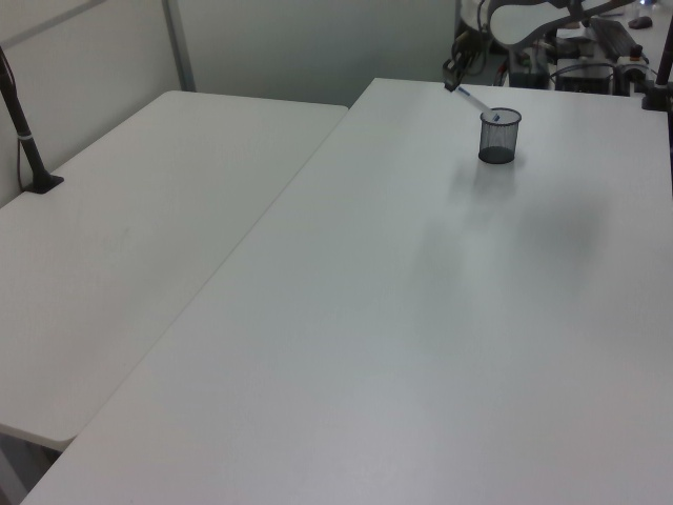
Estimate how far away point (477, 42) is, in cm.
123.9
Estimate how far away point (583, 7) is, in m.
0.987
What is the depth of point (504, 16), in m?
1.056
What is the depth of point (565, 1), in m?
0.995
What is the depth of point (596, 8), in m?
0.979
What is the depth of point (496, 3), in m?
1.067
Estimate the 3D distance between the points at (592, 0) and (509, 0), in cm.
13.3
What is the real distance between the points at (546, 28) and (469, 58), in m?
0.262
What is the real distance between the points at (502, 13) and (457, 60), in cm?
22.6
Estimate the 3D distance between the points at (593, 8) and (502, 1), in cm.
14.8
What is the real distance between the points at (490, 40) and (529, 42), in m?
0.187
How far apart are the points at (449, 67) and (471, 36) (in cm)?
7.5
